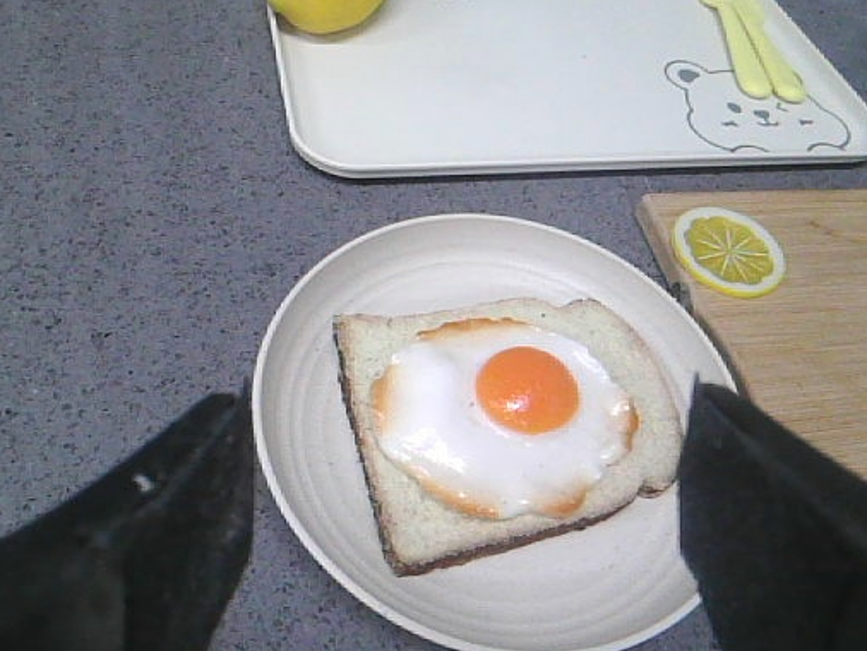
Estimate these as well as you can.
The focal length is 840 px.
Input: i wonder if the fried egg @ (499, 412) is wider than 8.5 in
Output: No.
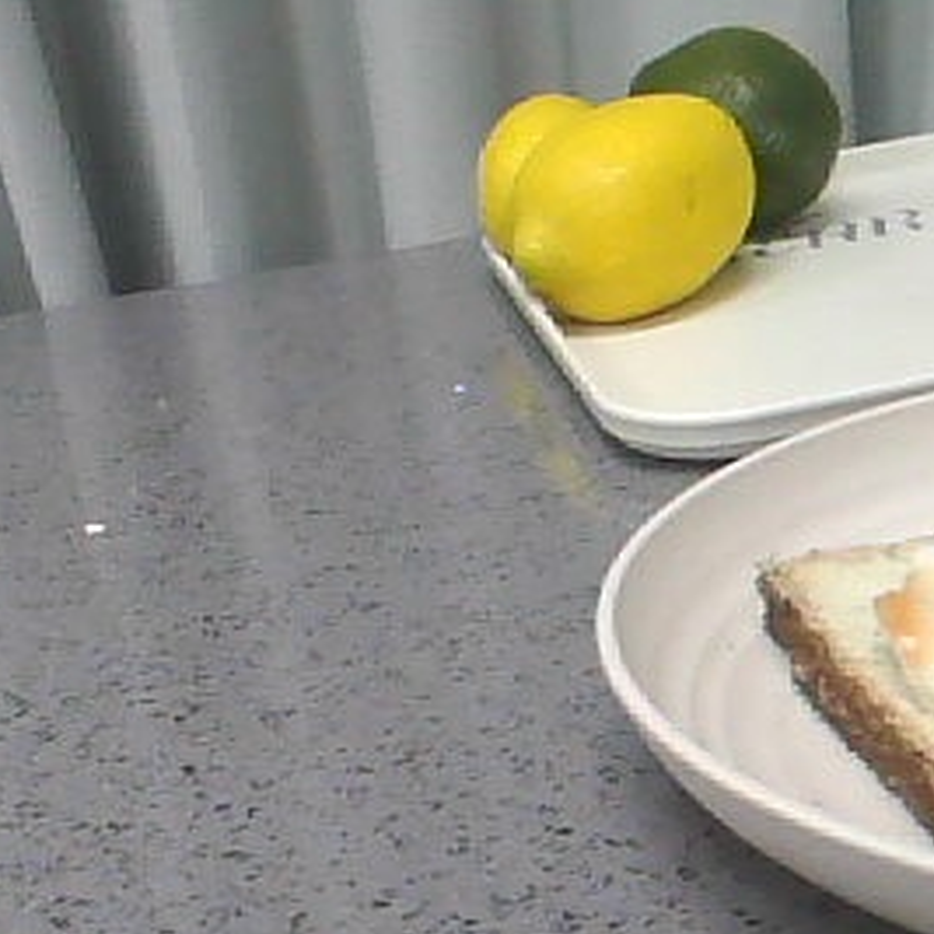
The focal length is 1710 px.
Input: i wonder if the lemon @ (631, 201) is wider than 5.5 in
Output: No.
